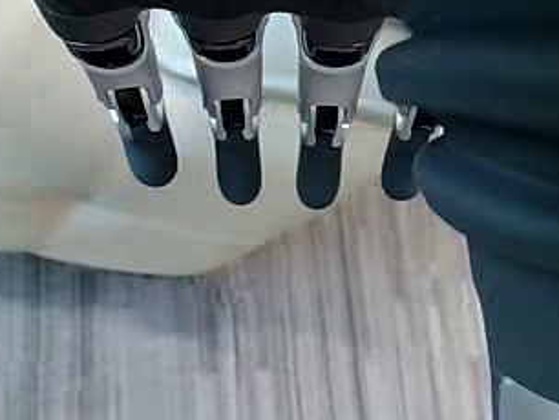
### is the camera less than 1 inch away from pixel (x=452, y=172)
no

### Which lies at a shorter distance from the camera: pixel (x=315, y=338) or pixel (x=479, y=411)?
pixel (x=315, y=338)

### Tell me if pixel (x=249, y=31) is nearer to the camera than 4 inches.
no

### Tell me the distance from the viewpoint to pixel (x=335, y=355).
roughly 37.0 inches

### How far does pixel (x=59, y=214) lie from the point of view of this shot?
roughly 20.8 inches

### What's the camera depth reading for pixel (x=316, y=179)?
roughly 7.7 inches

